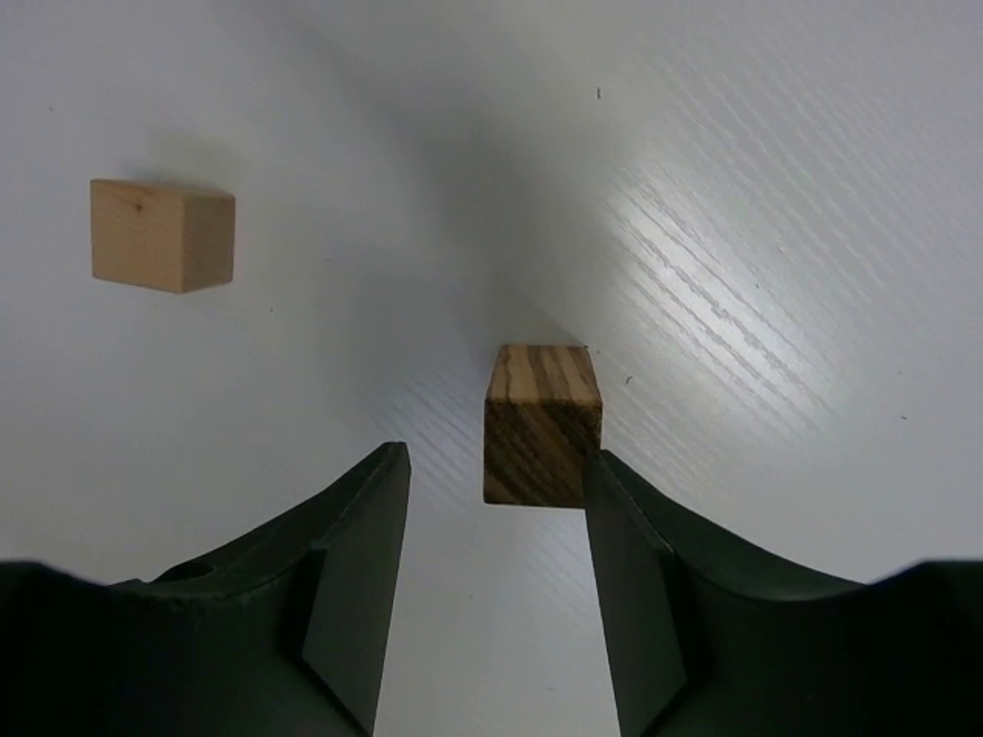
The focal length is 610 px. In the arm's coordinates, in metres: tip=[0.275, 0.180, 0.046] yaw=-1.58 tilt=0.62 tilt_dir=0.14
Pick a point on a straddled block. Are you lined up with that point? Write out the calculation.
Straddled block: at (542, 427)
Going straight down, the gripper lands at: (491, 462)
Offset right in the picture ≈ 0.013 m
Offset up in the picture ≈ 0.009 m
Picture right, in the arm's axes = (cos(yaw), sin(yaw)) = (cos(-1.58), sin(-1.58)) = (-0.009, -1.000)
Picture up, in the arm's axes = (-sin(yaw), cos(yaw)) = (1.000, -0.009)
Move = offset right * picture right + offset up * picture up = 0.013 * (-0.009, -1.000) + 0.009 * (1.000, -0.009) = (0.009, -0.013) m
Target = tip + move = (0.275, 0.180) + (0.009, -0.013) = (0.284, 0.167) m
Distance to move = sqrt(0.009^2 + (-0.013)^2) = 0.016 m
Lined up (within 0.02 m)? 0.016 < 0.02, so yes
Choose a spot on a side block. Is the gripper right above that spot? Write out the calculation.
Side block: at (160, 237)
Going straight down, the gripper lands at: (491, 462)
Offset right in the picture ≈ -0.102 m
Offset up in the picture ≈ 0.054 m
Picture right, in the arm's axes = (cos(yaw), sin(yaw)) = (cos(-1.58), sin(-1.58)) = (-0.009, -1.000)
Picture up, in the arm's axes = (-sin(yaw), cos(yaw)) = (1.000, -0.009)
Move = offset right * picture right + offset up * picture up = -0.102 * (-0.009, -1.000) + 0.054 * (1.000, -0.009) = (0.055, 0.102) m
Target = tip + move = (0.275, 0.180) + (0.055, 0.102) = (0.330, 0.282) m
Distance to move = sqrt(0.055^2 + 0.102^2) = 0.116 m
Lined up (within 0.02 m)? 0.116 >= 0.02, so no
